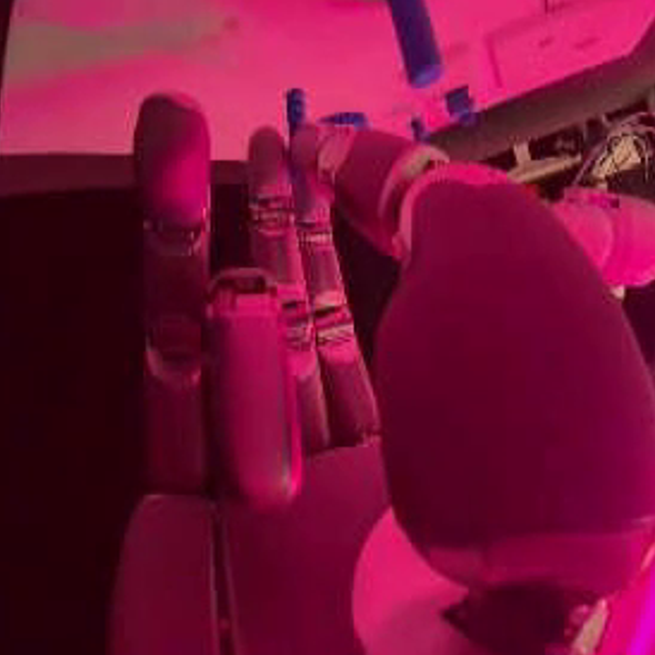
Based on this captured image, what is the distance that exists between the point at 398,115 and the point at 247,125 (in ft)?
0.47

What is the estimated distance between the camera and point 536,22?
14.4cm

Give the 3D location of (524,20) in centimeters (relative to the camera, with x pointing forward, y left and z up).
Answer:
(14.1, -12.6, 16.0)

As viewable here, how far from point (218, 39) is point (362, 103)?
14.1 centimetres

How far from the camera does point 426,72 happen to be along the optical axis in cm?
10.4

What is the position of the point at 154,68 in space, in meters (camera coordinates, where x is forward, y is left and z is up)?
(0.124, 0.089, 0.094)

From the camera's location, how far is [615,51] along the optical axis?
18.3cm

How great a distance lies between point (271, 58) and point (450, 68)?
0.14 metres

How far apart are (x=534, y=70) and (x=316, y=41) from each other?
223 mm

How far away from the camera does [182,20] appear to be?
103mm

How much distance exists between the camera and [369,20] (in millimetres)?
133

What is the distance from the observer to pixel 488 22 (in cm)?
14.5

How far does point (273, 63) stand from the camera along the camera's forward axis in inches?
5.99

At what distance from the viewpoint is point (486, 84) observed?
0.24 meters

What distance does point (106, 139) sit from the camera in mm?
166

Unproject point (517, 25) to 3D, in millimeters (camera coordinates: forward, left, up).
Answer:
(146, -123, 160)
